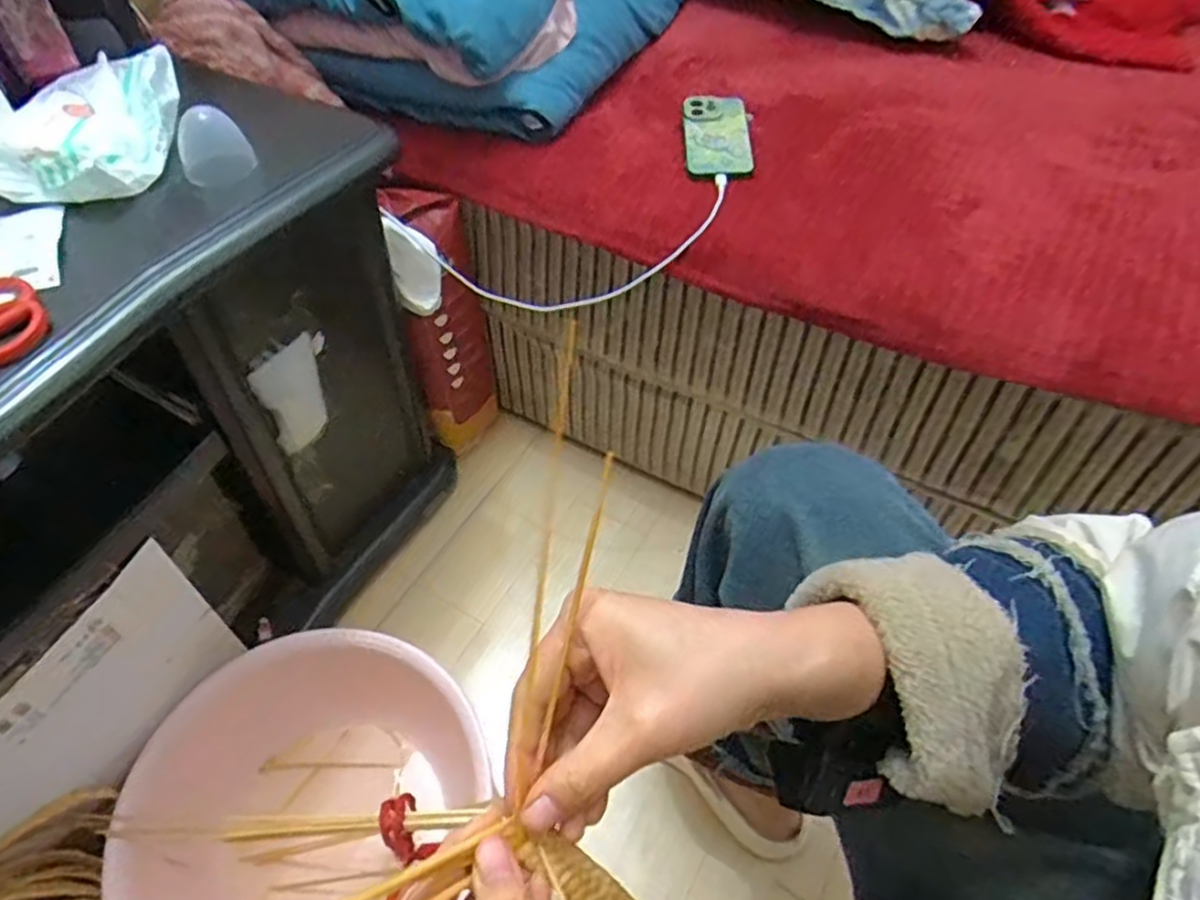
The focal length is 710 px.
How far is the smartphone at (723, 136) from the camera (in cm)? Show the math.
Opposite edges: (713, 95), (713, 177)
Real size parallel to the image plane ≈ 9.4 cm
Apparent size = 177 − 95 = 82 px
Depth = focal length × real size / apparent size = 710 × 9.4 / 82 = 81.4 cm
